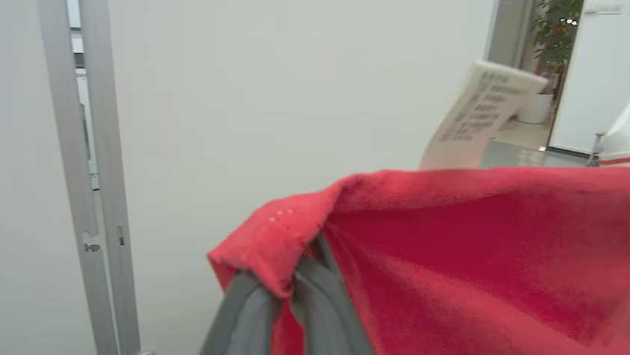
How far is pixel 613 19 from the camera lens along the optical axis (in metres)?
3.097

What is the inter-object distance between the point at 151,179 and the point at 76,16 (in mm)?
250

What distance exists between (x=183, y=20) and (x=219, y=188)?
282 millimetres

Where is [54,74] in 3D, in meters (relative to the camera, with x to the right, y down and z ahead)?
(-0.336, -0.134, 0.440)

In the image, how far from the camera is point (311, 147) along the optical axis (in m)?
0.764

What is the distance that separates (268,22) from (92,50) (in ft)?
0.933

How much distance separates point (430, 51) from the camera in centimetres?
91.2

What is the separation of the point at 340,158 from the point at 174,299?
0.454 meters

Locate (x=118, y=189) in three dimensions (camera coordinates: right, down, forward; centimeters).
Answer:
(-30.6, 1.8, 53.9)

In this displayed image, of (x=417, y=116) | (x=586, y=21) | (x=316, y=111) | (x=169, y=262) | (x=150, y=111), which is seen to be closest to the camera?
(x=150, y=111)

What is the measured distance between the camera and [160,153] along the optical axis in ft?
1.863

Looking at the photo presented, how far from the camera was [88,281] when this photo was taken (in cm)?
54.8

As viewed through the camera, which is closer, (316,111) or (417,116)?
(316,111)

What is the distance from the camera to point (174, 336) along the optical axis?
686 millimetres

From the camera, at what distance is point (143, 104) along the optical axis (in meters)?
0.528

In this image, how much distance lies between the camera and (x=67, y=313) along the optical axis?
0.540 meters

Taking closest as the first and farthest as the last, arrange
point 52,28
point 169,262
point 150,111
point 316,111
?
point 52,28
point 150,111
point 169,262
point 316,111

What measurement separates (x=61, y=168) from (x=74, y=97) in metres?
0.102

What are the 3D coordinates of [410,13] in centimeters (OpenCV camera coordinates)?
(20.5, -35.5, 83.2)

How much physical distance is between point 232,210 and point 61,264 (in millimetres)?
296

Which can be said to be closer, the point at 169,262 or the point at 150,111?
the point at 150,111

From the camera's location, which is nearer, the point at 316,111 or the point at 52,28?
the point at 52,28

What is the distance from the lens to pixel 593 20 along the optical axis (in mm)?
3202
